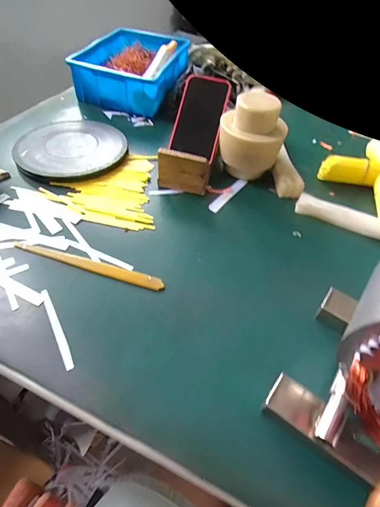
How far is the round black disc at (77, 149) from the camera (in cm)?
61.1
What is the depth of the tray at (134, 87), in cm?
79.1
